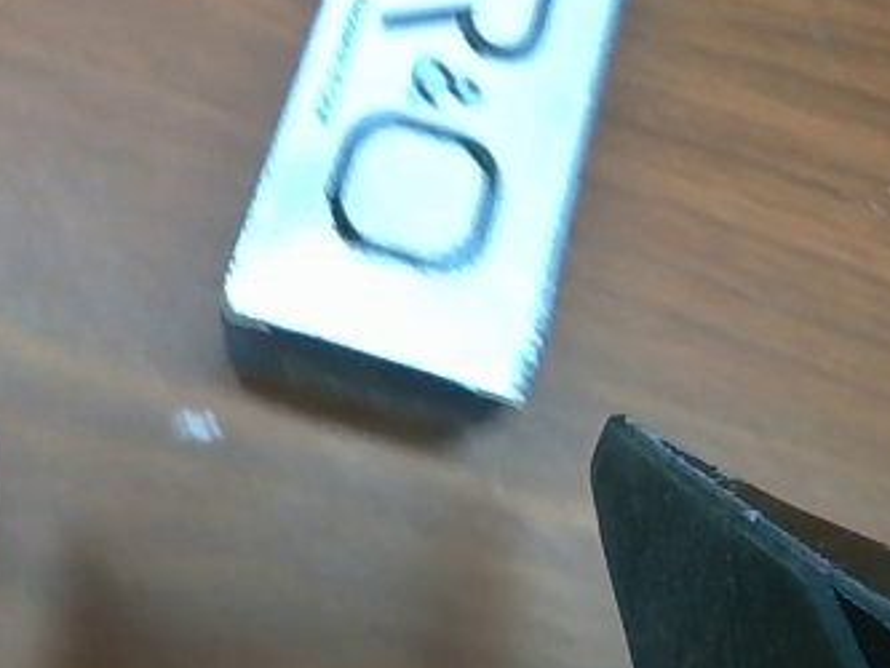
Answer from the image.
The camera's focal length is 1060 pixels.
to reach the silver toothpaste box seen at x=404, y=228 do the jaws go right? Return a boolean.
true
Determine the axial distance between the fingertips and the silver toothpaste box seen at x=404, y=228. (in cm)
3.3 cm
